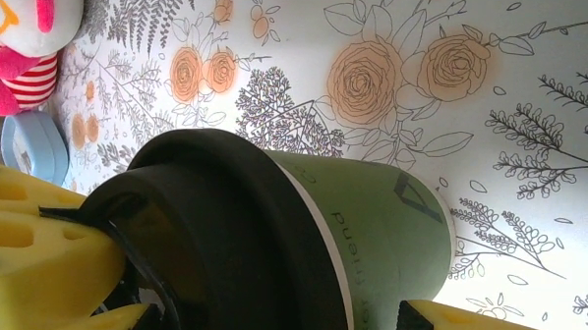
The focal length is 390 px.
Fingertips: closer than 0.015 m to the black lid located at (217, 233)? Write 1 for yes and 0 for no.
Answer:
0
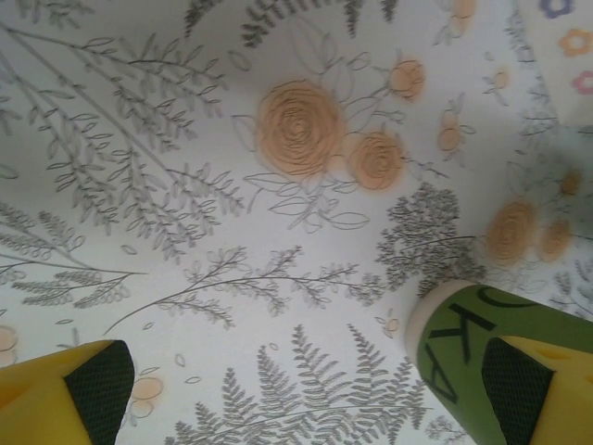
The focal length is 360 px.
Fingertips: closer than 0.3 m to the flowered bag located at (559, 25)? Write 1 for yes and 0 for no.
Answer:
1
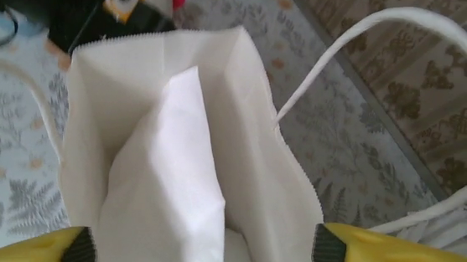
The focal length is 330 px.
Fingertips: closer than 0.3 m to the bag located at (117, 78)? Write 1 for yes and 0 for no.
Answer:
1
